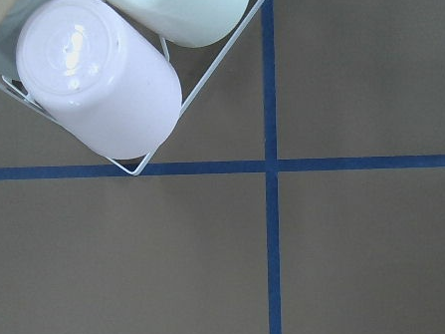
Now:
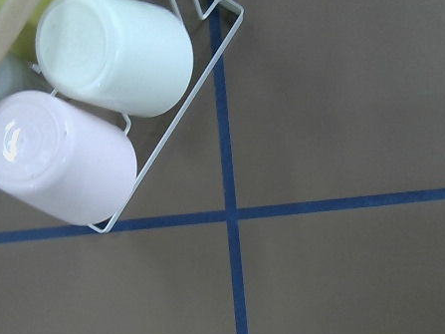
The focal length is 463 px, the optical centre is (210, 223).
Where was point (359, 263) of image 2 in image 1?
[403, 227]
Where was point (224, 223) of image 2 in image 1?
[263, 174]
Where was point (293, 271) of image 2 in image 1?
[332, 230]
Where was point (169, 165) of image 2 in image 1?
[208, 107]
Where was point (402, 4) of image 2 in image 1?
out of view
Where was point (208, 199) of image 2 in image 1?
[247, 148]
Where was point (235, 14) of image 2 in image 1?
out of view
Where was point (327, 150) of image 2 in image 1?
[379, 102]
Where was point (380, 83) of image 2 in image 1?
[443, 34]
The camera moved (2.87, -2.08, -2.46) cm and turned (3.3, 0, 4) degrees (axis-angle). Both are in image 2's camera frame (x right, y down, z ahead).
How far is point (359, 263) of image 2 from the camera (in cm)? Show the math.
In image 1: (403, 227)
Lens distortion: small
Without the rotation = (403, 227) rotated by (-3.3, 0, -4) degrees = (404, 240)
Shift in x = 404 - 359 = 45 px
Pixels from centre = 404 - 210 = 194 px
Depth = (focal length * move right - pixels from centre * move ahead) / shift = (463 * 2.87 - 194 * (-2.46)) / 45 = (1328.81 - (-477.24)) / 45 = 1806.05 / 45 = 40.1 cm
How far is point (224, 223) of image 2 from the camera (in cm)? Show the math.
In image 1: (263, 174)
Lens distortion: small
Without the rotation = (263, 174) rotated by (-3.3, 0, -4) degrees = (260, 197)
Shift in x = 260 - 224 = 36 px
Pixels from centre = 260 - 210 = 50 px
Depth = (focal length * move right - pixels from centre * move ahead) / shift = (463 * 2.87 - 50 * (-2.46)) / 36 = (1328.81 - (-123)) / 36 = 1451.81 / 36 = 40.3 cm
